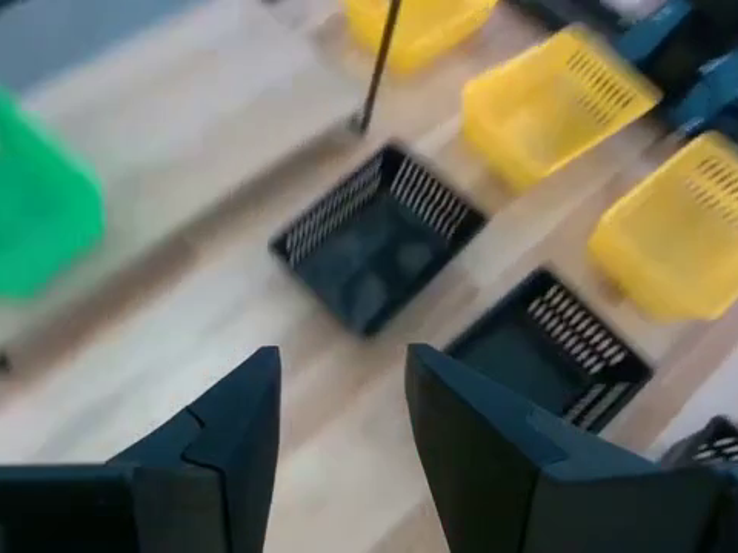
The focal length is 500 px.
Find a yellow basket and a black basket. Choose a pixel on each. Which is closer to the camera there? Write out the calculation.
Yellow basket: at (546, 105), depth ≈ 52.6 cm
Black basket: at (386, 229), depth ≈ 46.6 cm
Depths: 46.6 < 52.6
Answer: black basket
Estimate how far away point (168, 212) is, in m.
0.421
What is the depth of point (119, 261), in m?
0.403
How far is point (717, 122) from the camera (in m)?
0.503
